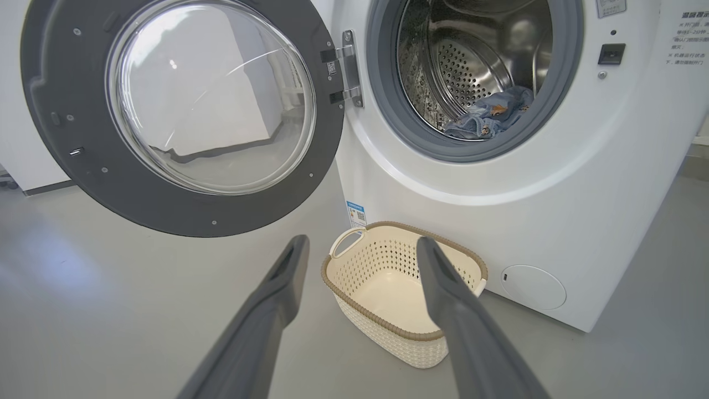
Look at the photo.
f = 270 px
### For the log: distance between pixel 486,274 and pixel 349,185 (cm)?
35 cm

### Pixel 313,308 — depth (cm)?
58 cm

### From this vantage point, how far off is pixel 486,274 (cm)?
43 cm

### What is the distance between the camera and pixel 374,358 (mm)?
466 mm

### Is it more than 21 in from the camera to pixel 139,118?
nope

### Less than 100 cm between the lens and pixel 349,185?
yep

